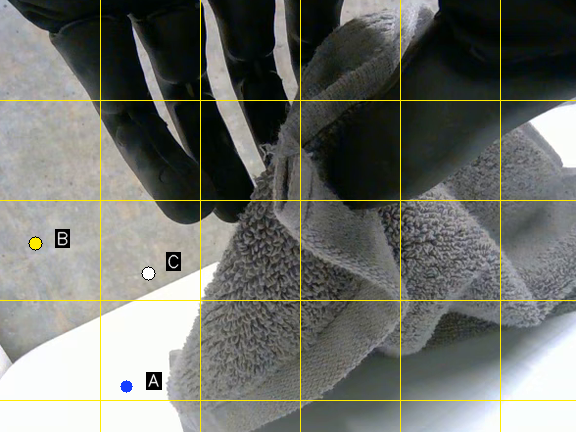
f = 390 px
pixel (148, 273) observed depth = 669 mm.
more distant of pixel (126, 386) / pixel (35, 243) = Pixel (35, 243).
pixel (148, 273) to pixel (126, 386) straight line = 283 mm.
